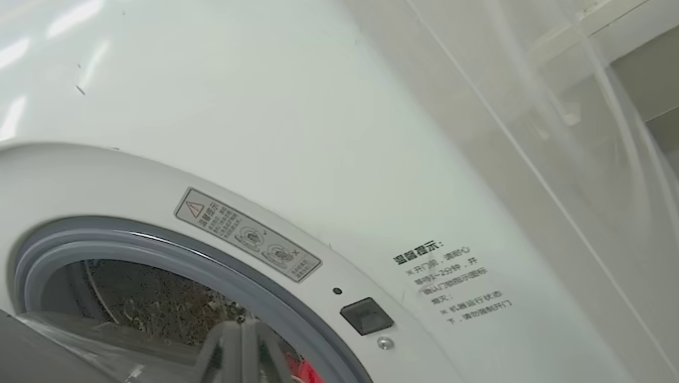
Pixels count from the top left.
The spot at (459,132) or the spot at (314,328): which one is farther away from the camera? The spot at (314,328).
Tell me if the spot at (502,8) is nearer to the camera than 60 centimetres. Reply YES or NO. YES.
how far away is the spot at (532,162) from the camera in this shot Around 24.3 centimetres.
Tell me the distance from the camera to the spot at (466,175). Around 19.4 centimetres.
Estimate the distance between the camera and the spot at (515,167). Around 22.2 centimetres.
how far between the spot at (502,8) and the spot at (515,167) Around 15.4 centimetres.
Tell me the distance from the viewpoint to the spot at (151,235). Around 27.5 centimetres.
Distance, the spot at (466,175) to the spot at (314,328)? Around 13.8 centimetres.
